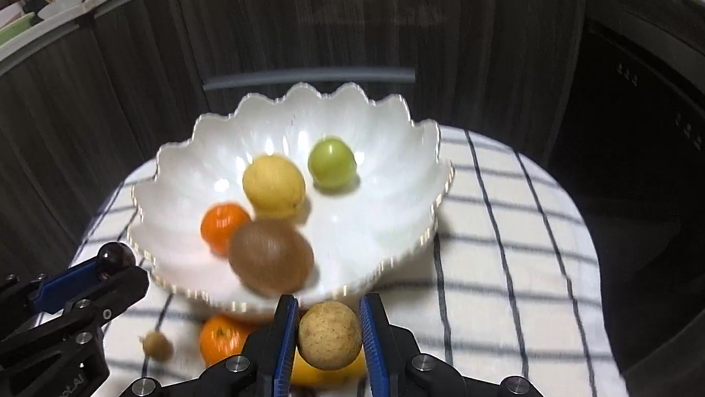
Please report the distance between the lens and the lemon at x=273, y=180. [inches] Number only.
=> 10.5
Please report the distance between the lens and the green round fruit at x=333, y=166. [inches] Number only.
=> 11.5
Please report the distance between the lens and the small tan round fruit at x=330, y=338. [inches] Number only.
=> 4.0
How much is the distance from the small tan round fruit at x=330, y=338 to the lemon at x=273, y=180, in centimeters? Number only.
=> 18.7
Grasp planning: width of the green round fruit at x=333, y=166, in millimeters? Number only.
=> 44
